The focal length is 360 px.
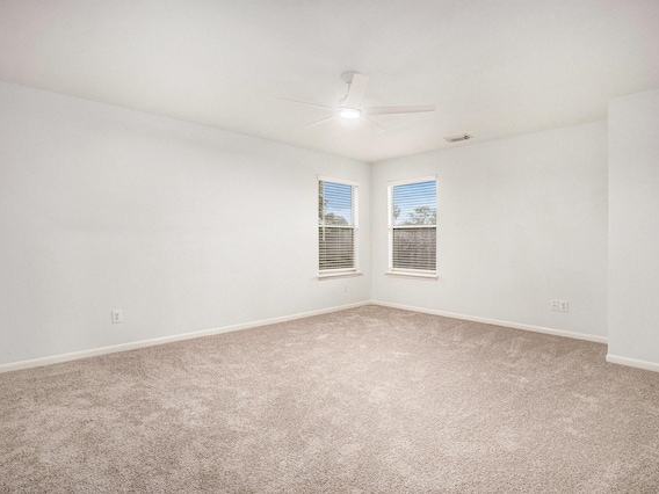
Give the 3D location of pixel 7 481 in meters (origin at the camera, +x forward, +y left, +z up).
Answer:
(1.77, 1.58, -1.15)

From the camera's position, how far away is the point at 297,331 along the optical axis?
472cm

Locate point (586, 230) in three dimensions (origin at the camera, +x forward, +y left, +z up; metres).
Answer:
(4.27, -3.07, 0.20)

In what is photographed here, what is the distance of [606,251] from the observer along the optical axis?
4.15 metres

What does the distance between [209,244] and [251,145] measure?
1485mm

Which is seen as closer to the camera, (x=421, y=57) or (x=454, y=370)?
(x=421, y=57)

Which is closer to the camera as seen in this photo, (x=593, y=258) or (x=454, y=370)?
(x=454, y=370)

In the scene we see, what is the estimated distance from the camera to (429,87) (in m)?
3.26

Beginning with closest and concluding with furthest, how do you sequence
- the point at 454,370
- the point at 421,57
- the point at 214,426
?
the point at 214,426 → the point at 421,57 → the point at 454,370

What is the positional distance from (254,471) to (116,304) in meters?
2.80

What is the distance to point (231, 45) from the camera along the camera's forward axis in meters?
2.58

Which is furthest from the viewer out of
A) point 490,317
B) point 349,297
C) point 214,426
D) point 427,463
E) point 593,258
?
point 349,297

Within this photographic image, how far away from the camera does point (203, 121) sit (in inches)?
170

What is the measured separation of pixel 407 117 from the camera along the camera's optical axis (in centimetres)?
403

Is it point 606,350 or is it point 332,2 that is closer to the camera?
point 332,2

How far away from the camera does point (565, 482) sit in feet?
5.69

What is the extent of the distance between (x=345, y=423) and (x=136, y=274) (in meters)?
2.91

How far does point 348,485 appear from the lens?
1717 millimetres

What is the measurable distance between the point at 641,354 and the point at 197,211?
4889mm

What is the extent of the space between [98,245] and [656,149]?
547 cm

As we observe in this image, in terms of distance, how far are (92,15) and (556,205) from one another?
4.97 meters

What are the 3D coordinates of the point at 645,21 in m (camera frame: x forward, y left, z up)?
(2.27, -2.01, 1.43)

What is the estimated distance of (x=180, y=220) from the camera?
170 inches
